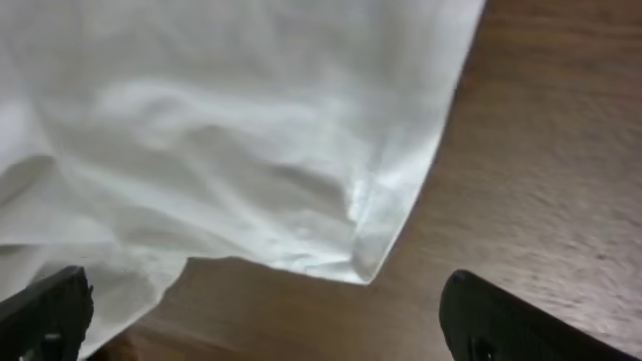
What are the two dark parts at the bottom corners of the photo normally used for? Gripping and picking things up
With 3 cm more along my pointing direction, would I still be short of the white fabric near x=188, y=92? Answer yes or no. Yes
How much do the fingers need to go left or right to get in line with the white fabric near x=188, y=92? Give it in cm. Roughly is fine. Left: 3 cm
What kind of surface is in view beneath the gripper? It is a brown surface that looks like wood.
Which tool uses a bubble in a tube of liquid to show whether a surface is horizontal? A spirit level
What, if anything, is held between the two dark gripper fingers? Nothing
